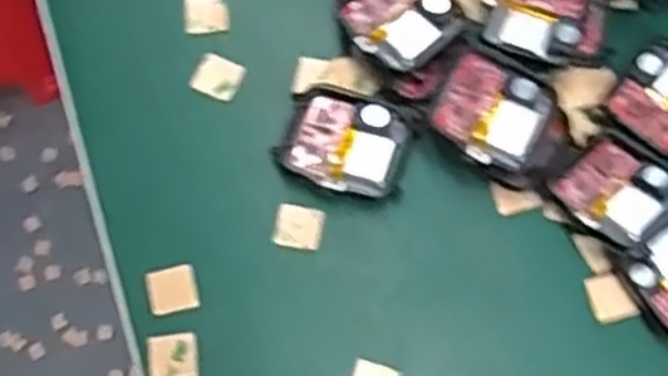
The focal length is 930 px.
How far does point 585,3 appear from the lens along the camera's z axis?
1.139 feet

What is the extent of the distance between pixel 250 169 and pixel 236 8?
0.065 meters

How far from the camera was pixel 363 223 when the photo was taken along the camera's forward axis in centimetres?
33.7

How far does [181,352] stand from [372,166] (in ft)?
0.304

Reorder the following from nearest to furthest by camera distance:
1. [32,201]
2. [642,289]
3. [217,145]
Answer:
1. [642,289]
2. [217,145]
3. [32,201]

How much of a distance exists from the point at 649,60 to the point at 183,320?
0.195 m

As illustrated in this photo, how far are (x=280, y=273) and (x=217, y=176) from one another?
44mm

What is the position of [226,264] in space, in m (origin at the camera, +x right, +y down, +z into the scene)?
(-0.038, 0.027, 0.335)

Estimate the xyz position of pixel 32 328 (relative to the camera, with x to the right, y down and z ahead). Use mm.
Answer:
(-331, 155, 1052)

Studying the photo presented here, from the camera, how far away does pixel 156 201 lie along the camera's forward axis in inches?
13.57

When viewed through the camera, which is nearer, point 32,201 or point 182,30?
point 182,30

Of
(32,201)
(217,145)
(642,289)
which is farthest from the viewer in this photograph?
(32,201)

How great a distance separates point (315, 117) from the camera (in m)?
0.341

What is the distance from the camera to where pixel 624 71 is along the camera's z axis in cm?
34.7

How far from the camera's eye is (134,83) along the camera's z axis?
358 millimetres

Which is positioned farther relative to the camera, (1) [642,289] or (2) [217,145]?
(2) [217,145]

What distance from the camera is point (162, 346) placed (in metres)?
0.325

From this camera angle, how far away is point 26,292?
1059mm

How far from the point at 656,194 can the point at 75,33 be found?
22.5cm

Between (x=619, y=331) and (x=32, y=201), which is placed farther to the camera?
(x=32, y=201)

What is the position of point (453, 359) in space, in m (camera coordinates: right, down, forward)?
(0.042, 0.059, 0.321)

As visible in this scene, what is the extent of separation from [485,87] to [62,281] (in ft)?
2.712

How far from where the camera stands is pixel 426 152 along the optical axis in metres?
0.339
